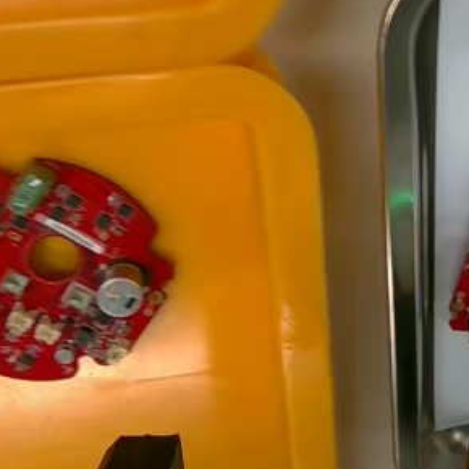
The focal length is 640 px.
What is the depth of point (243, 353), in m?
0.280
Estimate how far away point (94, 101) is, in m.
0.166
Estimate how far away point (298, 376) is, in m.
0.208
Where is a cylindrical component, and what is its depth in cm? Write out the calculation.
Location: (120, 290)
Endpoints: (120, 262), (120, 317)
Apparent size = 317 - 262 = 55 px
Actual size ~ 2.1 cm
Depth = focal length * actual size / apparent size = 640 * 2.1 / 55 = 24.4 cm
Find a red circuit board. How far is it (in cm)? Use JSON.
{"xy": [102, 225], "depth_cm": 24.6}
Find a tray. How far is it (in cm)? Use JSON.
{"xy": [430, 448], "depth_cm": 29.8}
